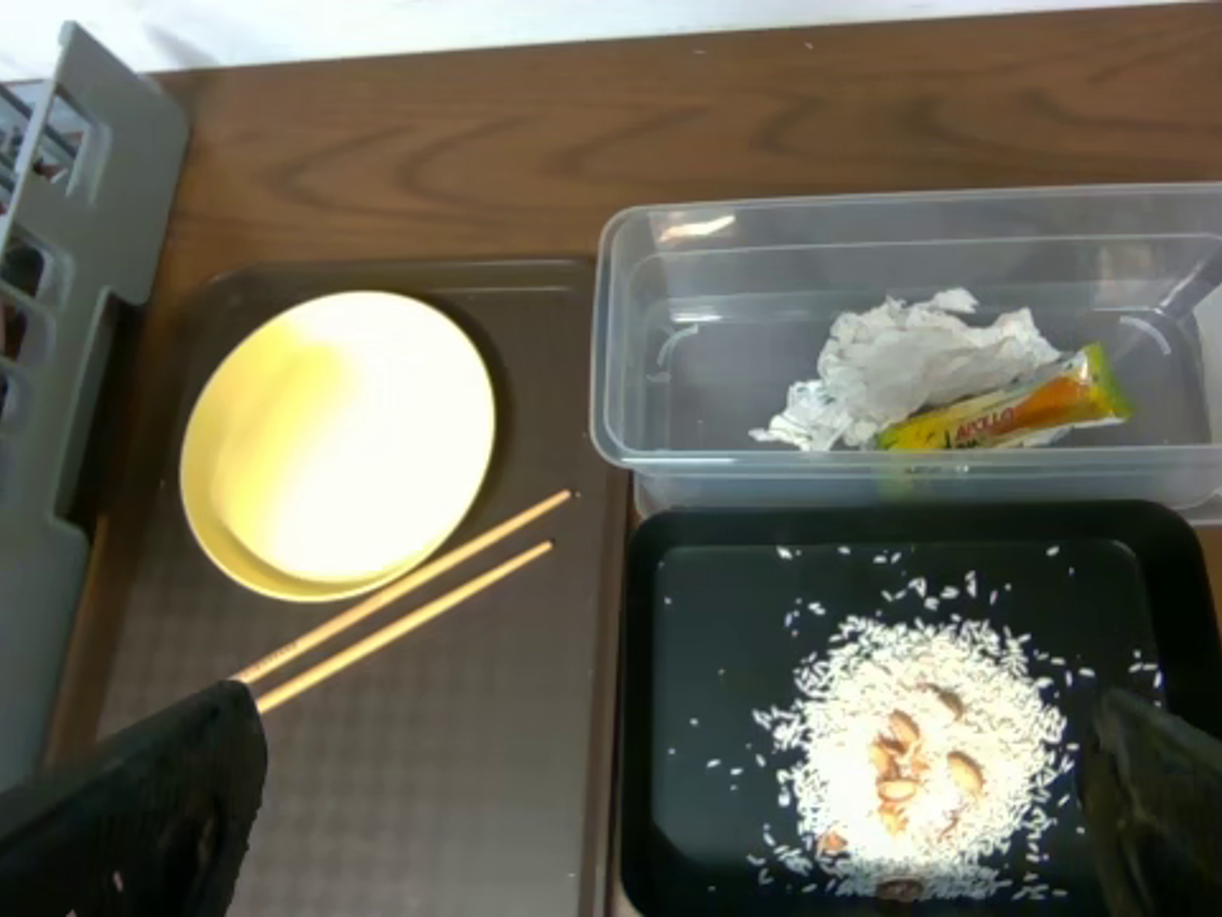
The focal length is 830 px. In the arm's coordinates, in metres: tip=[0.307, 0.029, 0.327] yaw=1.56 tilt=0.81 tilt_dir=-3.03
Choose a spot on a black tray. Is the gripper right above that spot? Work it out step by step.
Black tray: at (1177, 574)
Where the gripper would land: (745, 774)
Gap right in the image ≈ 0.207 m
Gap up in the image ≈ 0.090 m
Image right, in the arm's axes = (cos(yaw), sin(yaw)) = (cos(1.56), sin(1.56)) = (0.011, 1.000)
Image up, in the arm's axes = (-sin(yaw), cos(yaw)) = (-1.000, 0.011)
Move = gap right × image right + gap up × image up = 0.207 × (0.011, 1.000) + 0.090 × (-1.000, 0.011) = (-0.088, 0.208) m
New position = tip + move = (0.307, 0.029) + (-0.088, 0.208) = (0.219, 0.237) m
Length of the move = √((-0.088)² + 0.208²) = 0.226 m
Lined up (within 0.02 m)? 0.226 ≥ 0.02, so no
